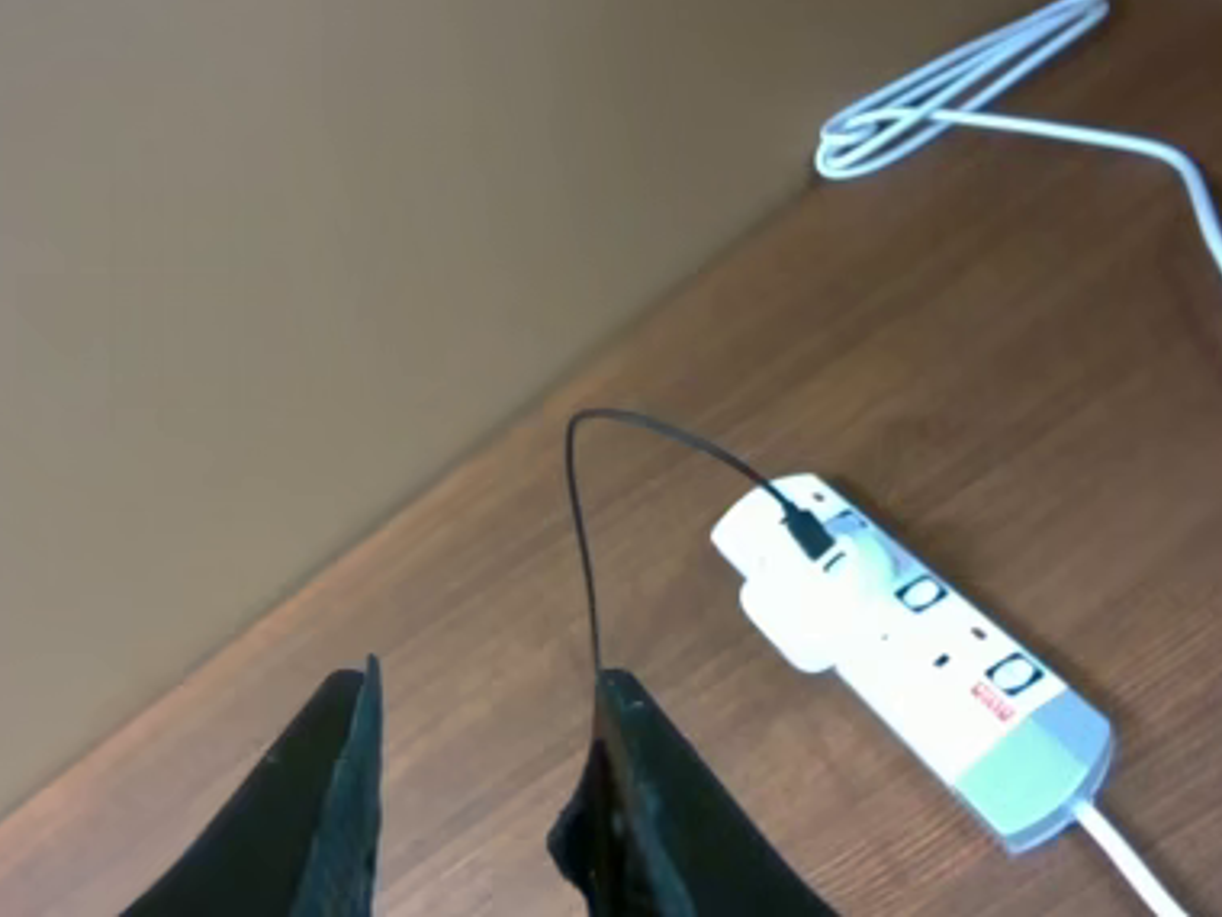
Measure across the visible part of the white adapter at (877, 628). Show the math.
Actual size ~ 20.4 cm
Opposite edges: (735, 507), (1082, 804)
Size in pixels = sqrt((1082 - 735)**2 + (804 - 507)**2) = 457 px
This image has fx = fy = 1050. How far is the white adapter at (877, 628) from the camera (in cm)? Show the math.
Distance from the camera = focal length * actual size / size in pixels = 1050 * 20.4 / 457 = 46.9 cm
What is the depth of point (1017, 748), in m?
0.42
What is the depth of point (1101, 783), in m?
0.42
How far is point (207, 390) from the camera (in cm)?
63.8
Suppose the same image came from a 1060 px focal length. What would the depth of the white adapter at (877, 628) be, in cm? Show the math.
Distance from the camera = focal length * actual size / size in pixels = 1060 * 20.4 / 457 = 47.3 cm
